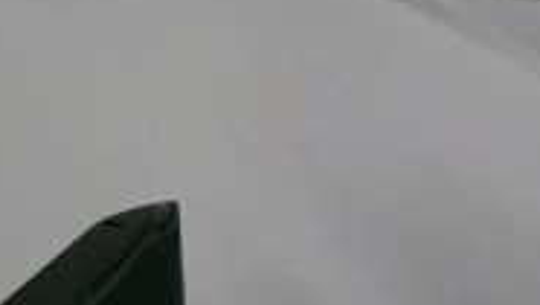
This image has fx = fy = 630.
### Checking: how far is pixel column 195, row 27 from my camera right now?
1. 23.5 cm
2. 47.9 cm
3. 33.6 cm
1. 23.5 cm

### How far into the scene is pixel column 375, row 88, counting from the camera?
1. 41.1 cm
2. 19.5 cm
2. 19.5 cm

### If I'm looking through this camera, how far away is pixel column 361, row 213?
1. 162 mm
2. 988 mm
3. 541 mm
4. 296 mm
1. 162 mm

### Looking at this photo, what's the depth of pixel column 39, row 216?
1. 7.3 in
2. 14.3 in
1. 7.3 in

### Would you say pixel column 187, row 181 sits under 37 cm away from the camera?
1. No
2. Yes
2. Yes

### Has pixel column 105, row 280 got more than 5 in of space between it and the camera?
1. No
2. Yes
1. No

